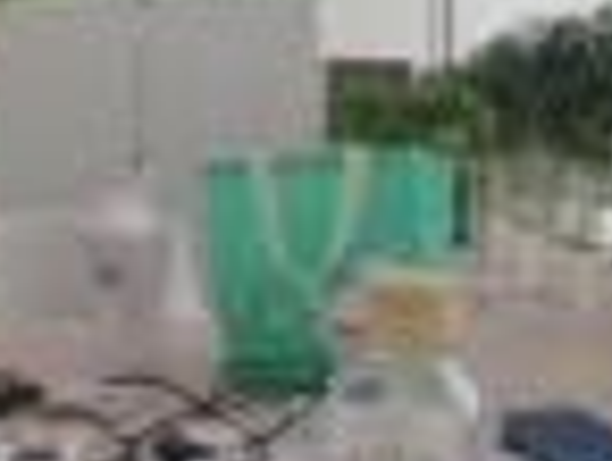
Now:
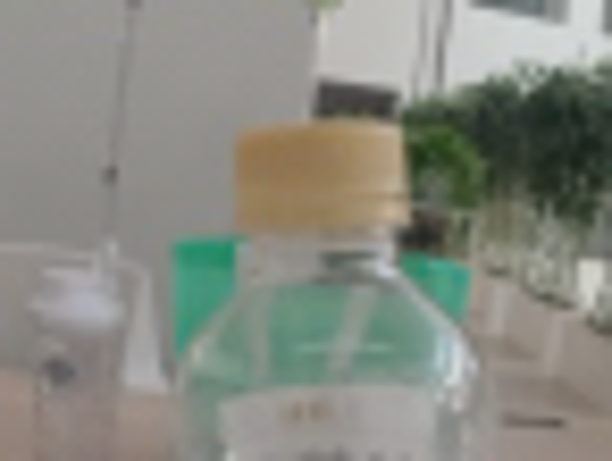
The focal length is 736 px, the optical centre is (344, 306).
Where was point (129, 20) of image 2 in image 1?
[140, 18]
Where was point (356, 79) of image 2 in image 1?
[367, 54]
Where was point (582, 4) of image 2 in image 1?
out of view
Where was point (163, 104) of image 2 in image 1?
[181, 91]
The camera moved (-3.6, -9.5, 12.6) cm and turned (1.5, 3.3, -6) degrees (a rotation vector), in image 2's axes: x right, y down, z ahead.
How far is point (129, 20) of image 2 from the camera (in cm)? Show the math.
Match in image 1: (140, 18)
Lens distortion: too large to triangulate
Depth by eye ≈ 279.6 cm
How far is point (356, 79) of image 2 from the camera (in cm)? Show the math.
Match in image 1: (367, 54)
Lens distortion: too large to triangulate
Depth by eye ≈ 747.8 cm
